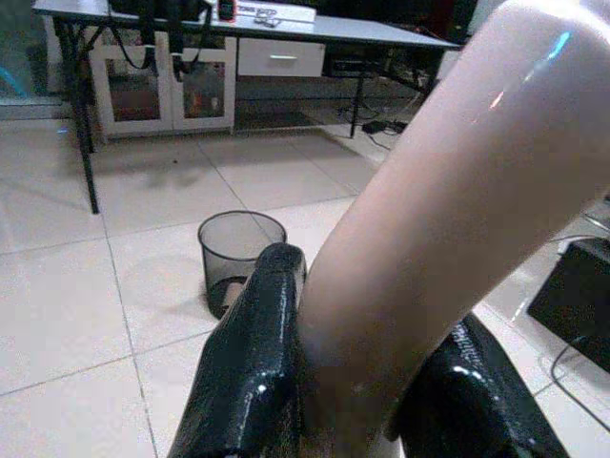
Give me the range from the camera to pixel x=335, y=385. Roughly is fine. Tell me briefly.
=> Looks like 6 cm.
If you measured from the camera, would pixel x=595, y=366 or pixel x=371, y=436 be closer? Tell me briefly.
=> pixel x=371, y=436
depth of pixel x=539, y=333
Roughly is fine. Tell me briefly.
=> Approximately 109 cm.
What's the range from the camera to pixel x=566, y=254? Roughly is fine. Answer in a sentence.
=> The camera is 105 cm from pixel x=566, y=254.
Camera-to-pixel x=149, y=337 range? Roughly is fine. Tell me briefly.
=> Depth: 96 cm.
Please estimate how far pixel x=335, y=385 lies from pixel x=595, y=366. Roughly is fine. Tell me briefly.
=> Around 126 cm.
